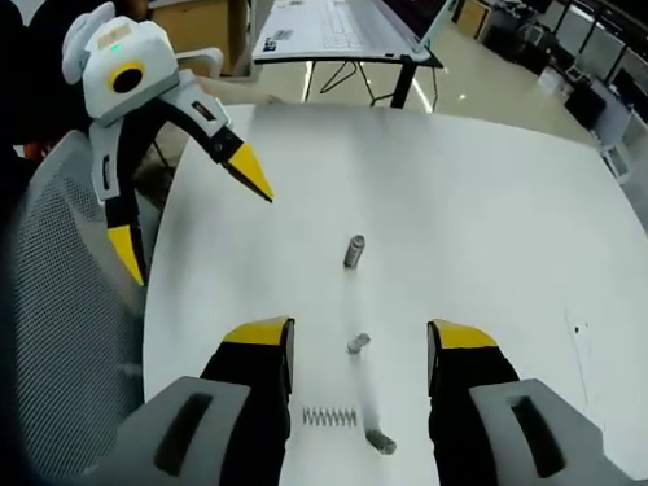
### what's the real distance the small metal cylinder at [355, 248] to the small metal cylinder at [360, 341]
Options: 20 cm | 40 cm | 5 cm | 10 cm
10 cm

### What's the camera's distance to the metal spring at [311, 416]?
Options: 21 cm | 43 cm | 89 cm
21 cm

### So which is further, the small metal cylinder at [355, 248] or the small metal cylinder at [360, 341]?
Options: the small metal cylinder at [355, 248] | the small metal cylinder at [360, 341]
the small metal cylinder at [355, 248]

